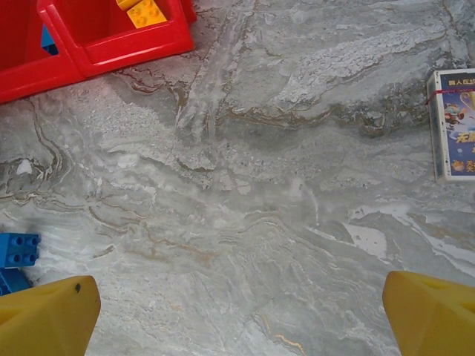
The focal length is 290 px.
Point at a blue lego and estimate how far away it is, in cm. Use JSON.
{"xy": [18, 248], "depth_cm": 27.7}
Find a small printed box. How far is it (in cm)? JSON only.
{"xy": [450, 88], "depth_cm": 22.1}
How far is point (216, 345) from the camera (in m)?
0.234
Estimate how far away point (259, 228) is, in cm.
24.8
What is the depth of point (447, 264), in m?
0.210
